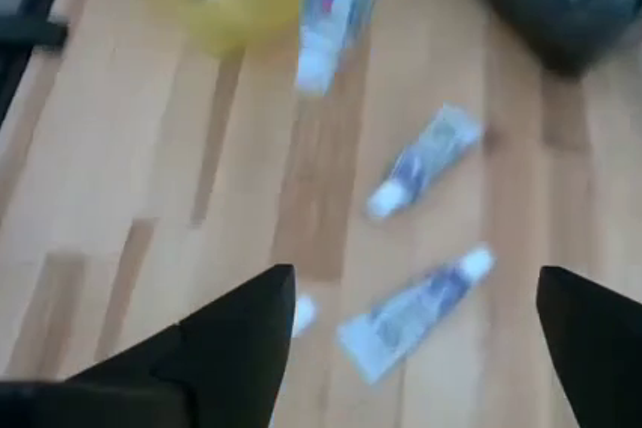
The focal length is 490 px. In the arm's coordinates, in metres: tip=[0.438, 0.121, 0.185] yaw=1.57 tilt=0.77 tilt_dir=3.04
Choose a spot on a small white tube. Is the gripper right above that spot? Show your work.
Small white tube: pixel (379, 336)
Where the gripper would land: (355, 363)
Offset right in the picture ≈ 0.013 m
Offset up in the picture ≈ 0.015 m
Picture right, in the arm's axes = (cos(yaw), sin(yaw)) = (cos(1.57), sin(1.57)) = (0.001, 1.000)
Picture up, in the arm's axes = (-sin(yaw), cos(yaw)) = (-1.000, 0.001)
Move = offset right × picture right + offset up × picture up = 0.013 × (0.001, 1.000) + 0.015 × (-1.000, 0.001) = (-0.015, 0.013) m
New position = tip + move = (0.438, 0.121) + (-0.015, 0.013) = (0.423, 0.134) m
Distance to move = √((-0.015)² + 0.013²) = 0.01985 m
Lined up (within 0.02 m)? 0.01985 < 0.02, so yes
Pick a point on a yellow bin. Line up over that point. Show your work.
Yellow bin: pixel (231, 18)
Where the gripper would land: (355, 363)
Offset right in the picture ≈ -0.089 m
Offset up in the picture ≈ 0.212 m
Picture right, in the arm's axes = (cos(yaw), sin(yaw)) = (cos(1.57), sin(1.57)) = (0.001, 1.000)
Picture up, in the arm's axes = (-sin(yaw), cos(yaw)) = (-1.000, 0.001)
Move = offset right × picture right + offset up × picture up = -0.089 × (0.001, 1.000) + 0.212 × (-1.000, 0.001) = (-0.212, -0.089) m
New position = tip + move = (0.438, 0.121) + (-0.212, -0.089) = (0.226, 0.032) m
Distance to move = √((-0.212)² + (-0.089)²) = 0.230 m
Lined up before moving (within 0.02 m)? 0.230 ≥ 0.02, so no
